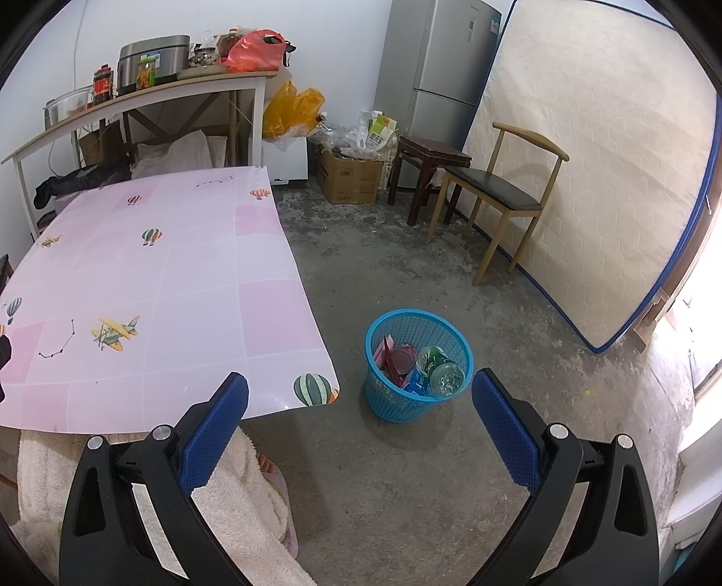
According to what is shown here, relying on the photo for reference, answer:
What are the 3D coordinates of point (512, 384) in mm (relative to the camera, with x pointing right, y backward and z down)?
(518, -794, 290)

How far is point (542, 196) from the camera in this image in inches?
40.16

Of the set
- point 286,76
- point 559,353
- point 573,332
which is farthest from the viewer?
point 286,76

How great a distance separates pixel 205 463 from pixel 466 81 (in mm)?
2096

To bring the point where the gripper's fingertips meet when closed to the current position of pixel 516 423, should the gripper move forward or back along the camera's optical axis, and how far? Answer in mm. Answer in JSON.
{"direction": "back", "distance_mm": 58}

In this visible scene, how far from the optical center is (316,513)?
1.560ft

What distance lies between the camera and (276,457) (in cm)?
56.0

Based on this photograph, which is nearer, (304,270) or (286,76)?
(304,270)

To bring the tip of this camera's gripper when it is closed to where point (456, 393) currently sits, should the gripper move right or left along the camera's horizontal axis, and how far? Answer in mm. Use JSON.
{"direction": "right", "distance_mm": 197}

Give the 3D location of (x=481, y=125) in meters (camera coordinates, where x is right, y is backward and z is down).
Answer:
(0.794, -1.399, -1.097)

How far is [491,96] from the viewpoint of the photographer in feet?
4.13

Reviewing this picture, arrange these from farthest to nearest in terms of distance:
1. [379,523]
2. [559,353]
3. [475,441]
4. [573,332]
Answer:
[573,332] → [559,353] → [475,441] → [379,523]

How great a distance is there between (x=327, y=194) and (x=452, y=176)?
76.5cm

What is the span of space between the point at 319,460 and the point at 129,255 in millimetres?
575

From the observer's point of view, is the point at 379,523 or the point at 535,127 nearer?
the point at 379,523

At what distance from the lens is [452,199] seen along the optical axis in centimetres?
145.0

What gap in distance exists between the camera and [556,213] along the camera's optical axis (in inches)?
41.96

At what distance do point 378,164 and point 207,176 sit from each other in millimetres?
1141

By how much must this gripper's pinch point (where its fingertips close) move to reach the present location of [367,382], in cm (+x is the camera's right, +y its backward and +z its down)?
(2.5, -53.2, 17.1)

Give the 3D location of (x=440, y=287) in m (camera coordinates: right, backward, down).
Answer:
(0.342, -1.108, -0.041)

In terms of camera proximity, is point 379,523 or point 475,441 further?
point 475,441

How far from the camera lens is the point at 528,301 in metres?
1.14

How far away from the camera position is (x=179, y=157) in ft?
3.40

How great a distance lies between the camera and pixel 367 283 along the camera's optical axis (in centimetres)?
106.4

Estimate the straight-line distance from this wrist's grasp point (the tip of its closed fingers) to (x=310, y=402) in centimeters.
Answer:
9.2

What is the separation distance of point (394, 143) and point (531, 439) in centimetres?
182.7

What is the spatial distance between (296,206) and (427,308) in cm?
92.1
